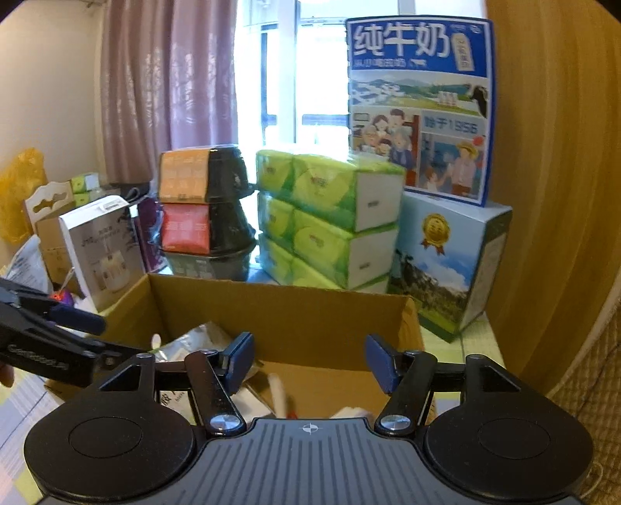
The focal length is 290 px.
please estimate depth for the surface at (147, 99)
Roughly 121.5 cm.
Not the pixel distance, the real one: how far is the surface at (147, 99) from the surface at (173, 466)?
Looks like 173.8 cm.
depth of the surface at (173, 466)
The surface at (173, 466) sits about 4.0 cm away.
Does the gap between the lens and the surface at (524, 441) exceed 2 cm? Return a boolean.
true
